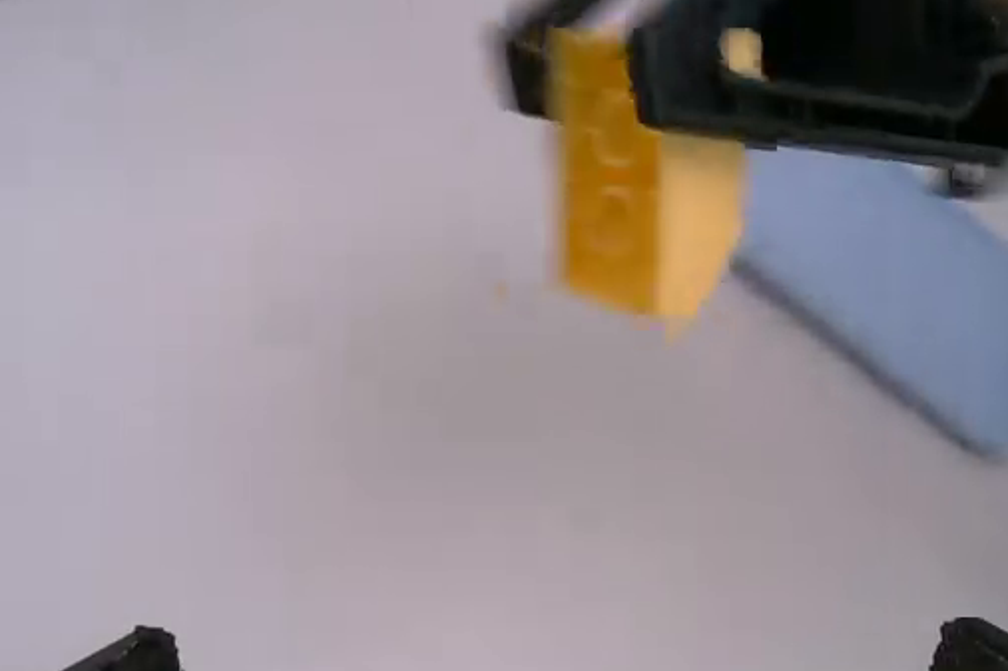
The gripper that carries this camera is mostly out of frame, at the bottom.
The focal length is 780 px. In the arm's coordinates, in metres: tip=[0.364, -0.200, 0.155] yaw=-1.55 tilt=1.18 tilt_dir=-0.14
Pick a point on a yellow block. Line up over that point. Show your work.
Yellow block: at (628, 200)
Going straight down, the gripper lands: below the picture
Error right in the picture ≈ 0.010 m
Error up in the picture ≈ 0.083 m
Picture right, in the arm's axes = (cos(yaw), sin(yaw)) = (cos(-1.55), sin(-1.55)) = (0.021, -1.000)
Picture up, in the arm's axes = (-sin(yaw), cos(yaw)) = (1.000, 0.021)
Move = error right × picture right + error up × picture up = 0.010 × (0.021, -1.000) + 0.083 × (1.000, 0.021) = (0.083, -0.008) m
Target = tip + move = (0.364, -0.200) + (0.083, -0.008) = (0.447, -0.208) m
Length of the move = √(0.083² + (-0.008)²) = 0.083 m
Lined up to begin with (within 0.02 m)? 0.083 ≥ 0.02, so no
